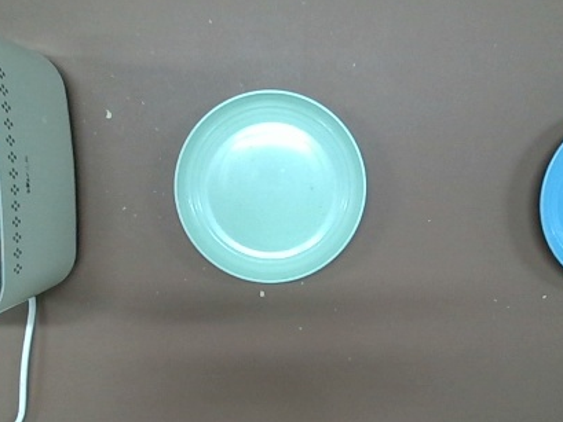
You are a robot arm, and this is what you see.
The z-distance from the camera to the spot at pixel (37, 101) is 19.3 inches.
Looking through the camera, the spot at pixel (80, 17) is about 22.3 inches away.
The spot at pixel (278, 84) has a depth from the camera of 22.4 inches.
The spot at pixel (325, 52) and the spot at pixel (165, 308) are 12.8 inches apart.
